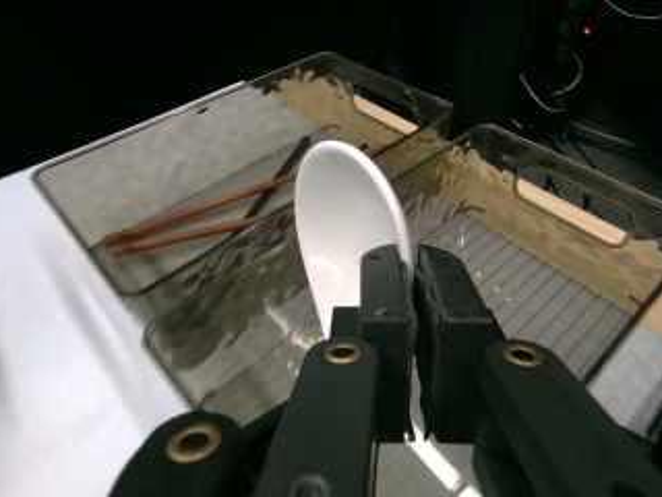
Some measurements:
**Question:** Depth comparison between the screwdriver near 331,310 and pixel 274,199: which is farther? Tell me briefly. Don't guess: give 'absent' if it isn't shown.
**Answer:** absent

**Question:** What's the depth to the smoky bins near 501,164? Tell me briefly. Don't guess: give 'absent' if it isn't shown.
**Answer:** 31.8 cm, roughly.

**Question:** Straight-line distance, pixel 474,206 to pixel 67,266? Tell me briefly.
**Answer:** About 31.9 cm.

